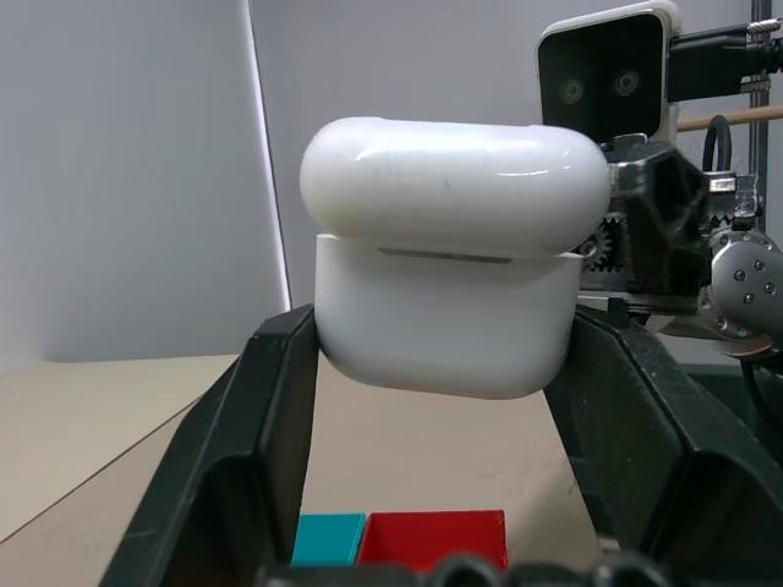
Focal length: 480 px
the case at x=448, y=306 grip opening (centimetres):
4.8
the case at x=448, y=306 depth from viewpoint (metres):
0.087
